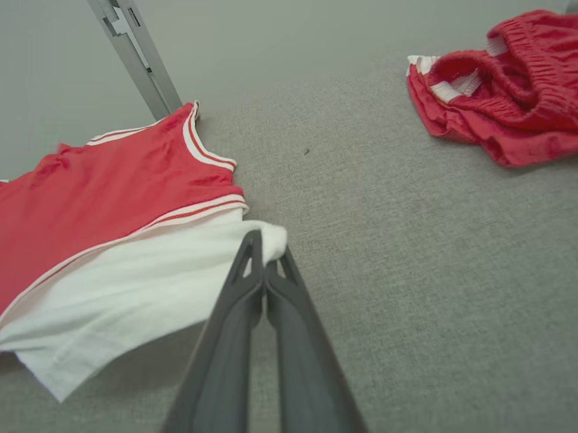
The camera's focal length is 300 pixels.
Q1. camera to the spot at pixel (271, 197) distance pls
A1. 21.8 cm.

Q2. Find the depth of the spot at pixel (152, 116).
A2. 68.1 cm.

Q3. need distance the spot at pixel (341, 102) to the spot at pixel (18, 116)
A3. 76.0 cm.

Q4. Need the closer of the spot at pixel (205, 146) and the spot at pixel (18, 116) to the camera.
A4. The spot at pixel (205, 146).

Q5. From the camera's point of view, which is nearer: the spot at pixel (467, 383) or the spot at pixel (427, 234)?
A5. The spot at pixel (467, 383).

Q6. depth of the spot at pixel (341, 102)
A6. 30.0 cm.

